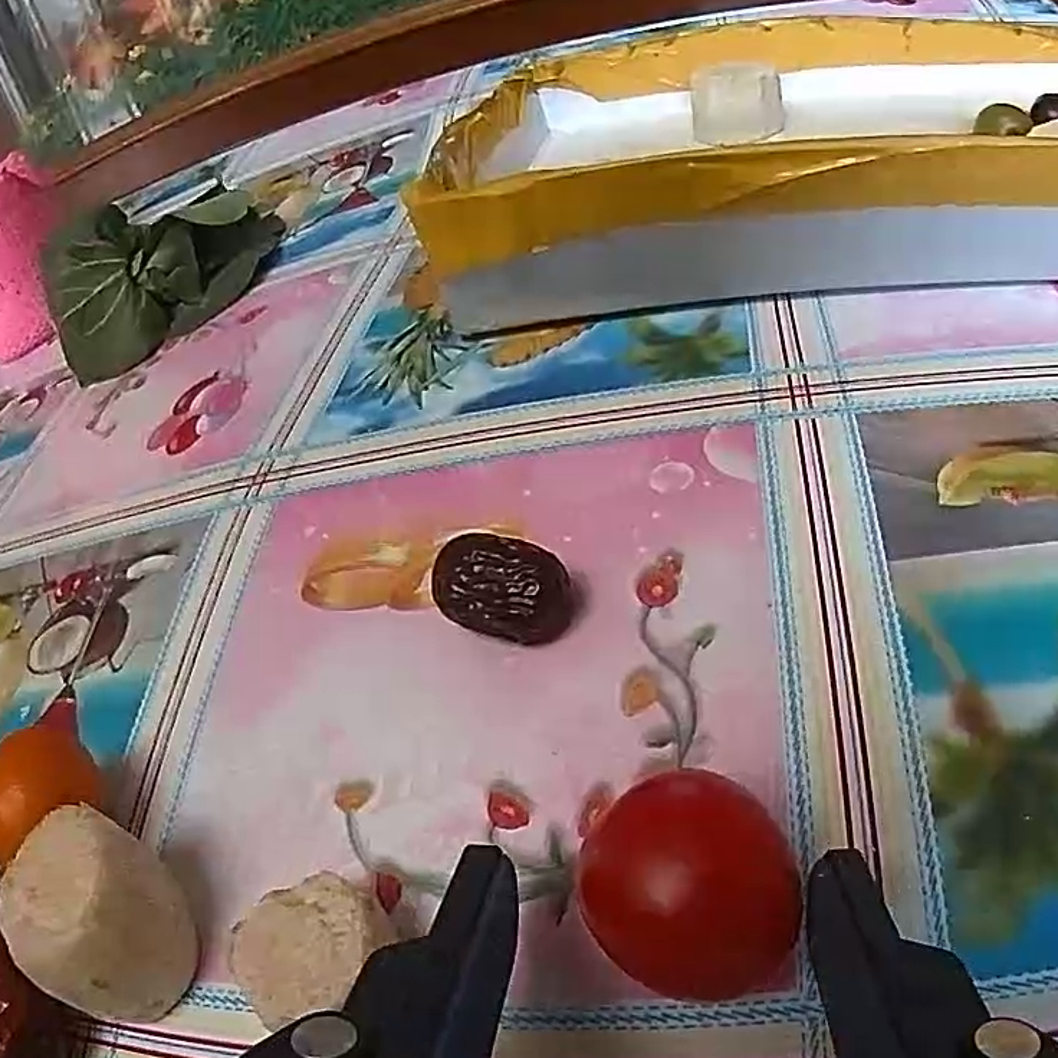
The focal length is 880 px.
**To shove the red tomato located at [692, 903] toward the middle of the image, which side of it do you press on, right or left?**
right

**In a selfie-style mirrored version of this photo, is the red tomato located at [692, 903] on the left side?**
yes

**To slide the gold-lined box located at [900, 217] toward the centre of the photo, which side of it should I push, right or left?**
right

